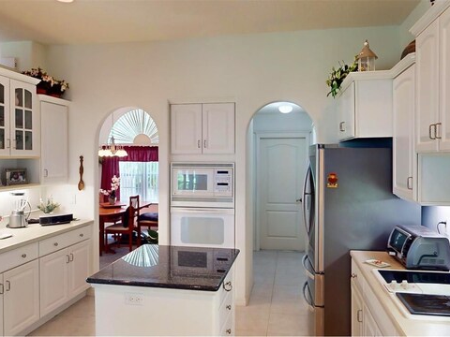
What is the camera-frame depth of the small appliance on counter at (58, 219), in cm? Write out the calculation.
Edges: (38, 221), (73, 218)
Actual size parallel to the image plane: about 36.7 cm
Apparent size = sqrt((73 - 38)^2 + (221 - 218)^2) = 35 px
Focal length: about 350 px
Depth = focal length * actual size / apparent size = 350 * 36.7 / 35 = 367.0 cm
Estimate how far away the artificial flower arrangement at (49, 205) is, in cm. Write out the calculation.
Edges: (40, 199), (53, 212)
Actual size parallel to the image plane: about 21.3 cm
Apparent size = sqrt((53 - 40)^2 + (212 - 199)^2) = 18 px
Depth = focal length * actual size / apparent size = 350 * 21.3 / 18 = 414.2 cm
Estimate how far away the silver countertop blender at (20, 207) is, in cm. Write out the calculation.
Edges: (21, 191), (18, 228)
Actual size parallel to the image plane: about 38.4 cm
Apparent size = sqrt((21 - 18)^2 + (228 - 191)^2) = 37 px
Depth = focal length * actual size / apparent size = 350 * 38.4 / 37 = 363.2 cm
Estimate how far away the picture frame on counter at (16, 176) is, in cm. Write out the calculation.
Edges: (4, 177), (27, 177)
Actual size parallel to the image plane: about 23.8 cm
Apparent size = 27 - 4 = 23 px
Depth = focal length * actual size / apparent size = 350 * 23.8 / 23 = 362.2 cm
